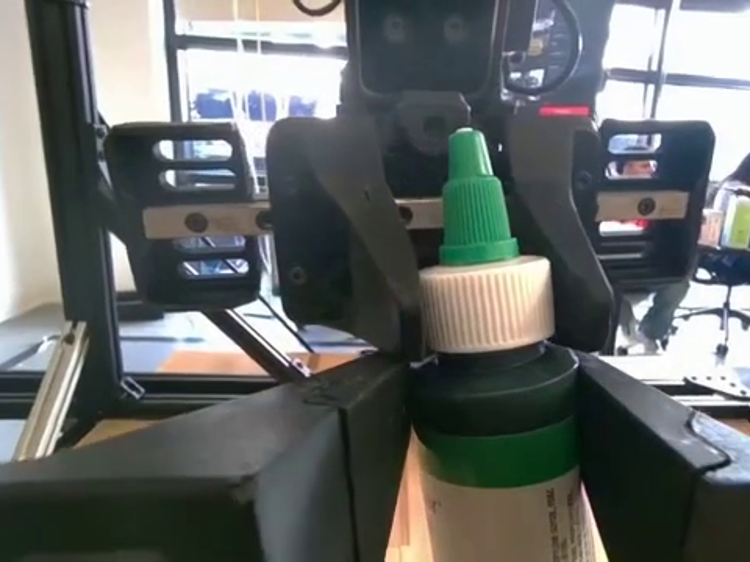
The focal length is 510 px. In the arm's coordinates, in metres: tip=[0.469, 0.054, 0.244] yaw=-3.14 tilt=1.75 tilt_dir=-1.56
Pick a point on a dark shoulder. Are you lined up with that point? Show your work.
Dark shoulder: at (491, 391)
Going straight down, the gripper lands at: (493, 366)
Error right in the image ≈ -0.003 m
Error up in the image ≈ -0.022 m
Image right, in the arm's axes = (cos(yaw), sin(yaw)) = (cos(-3.14), sin(-3.14)) = (-1.000, -0.002)
Image up, in the arm's axes = (-sin(yaw), cos(yaw)) = (0.002, -1.000)
Move = error right × image right + error up × image up = -0.003 × (-1.000, -0.002) + (-0.022) × (0.002, -1.000) = (0.003, 0.022) m
Target = tip + move = (0.469, 0.054) + (0.003, 0.022) = (0.472, 0.076) m
Length of the move = √(0.003² + 0.022²) = 0.022 m
Lined up (within 0.02 m)? 0.022 ≥ 0.02, so no
